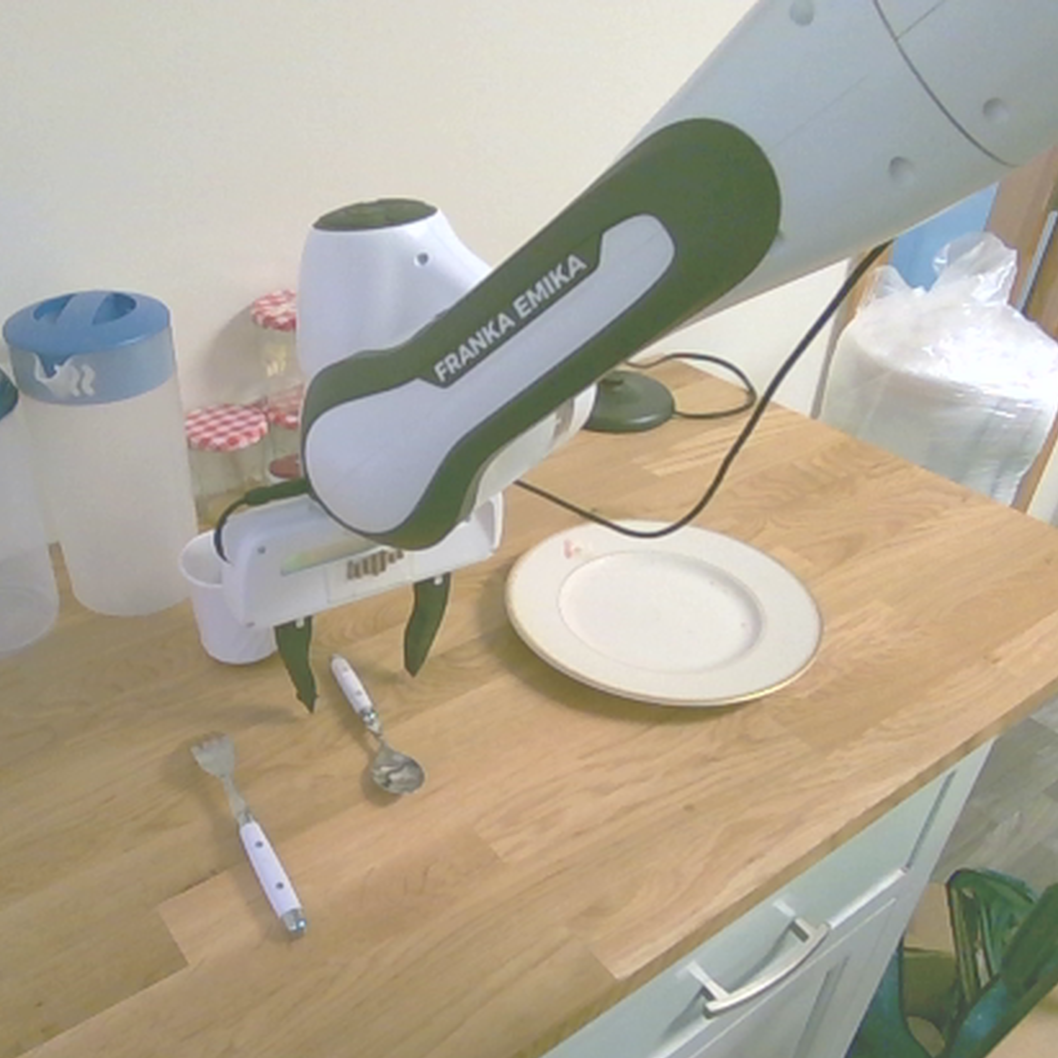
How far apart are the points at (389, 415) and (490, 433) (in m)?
0.048
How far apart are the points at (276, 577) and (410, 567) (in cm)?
10.1
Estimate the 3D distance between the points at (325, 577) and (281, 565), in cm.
3.4
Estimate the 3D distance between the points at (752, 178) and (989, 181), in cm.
8.9
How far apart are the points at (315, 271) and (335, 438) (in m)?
0.131
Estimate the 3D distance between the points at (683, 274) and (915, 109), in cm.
8.6
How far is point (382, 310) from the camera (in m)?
0.542
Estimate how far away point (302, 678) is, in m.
0.717
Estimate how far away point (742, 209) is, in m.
0.351
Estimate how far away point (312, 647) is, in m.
0.702
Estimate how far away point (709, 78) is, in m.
0.363
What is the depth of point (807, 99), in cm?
34.4
